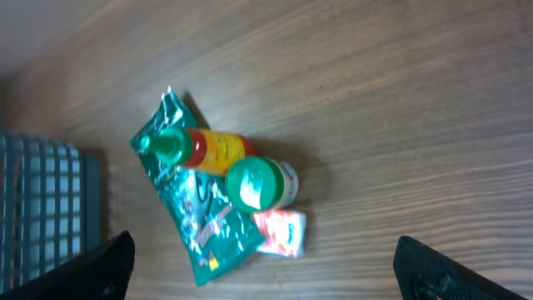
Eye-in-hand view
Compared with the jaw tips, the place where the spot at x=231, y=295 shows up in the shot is lower.
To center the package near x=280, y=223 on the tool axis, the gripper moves 2.0 cm to the right and 16.0 cm down.
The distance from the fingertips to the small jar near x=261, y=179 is 20.7 cm.
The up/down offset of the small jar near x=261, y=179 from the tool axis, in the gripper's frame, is 8.5 cm down.
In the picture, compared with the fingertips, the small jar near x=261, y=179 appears higher.
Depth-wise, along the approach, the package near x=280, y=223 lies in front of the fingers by 20.5 cm.
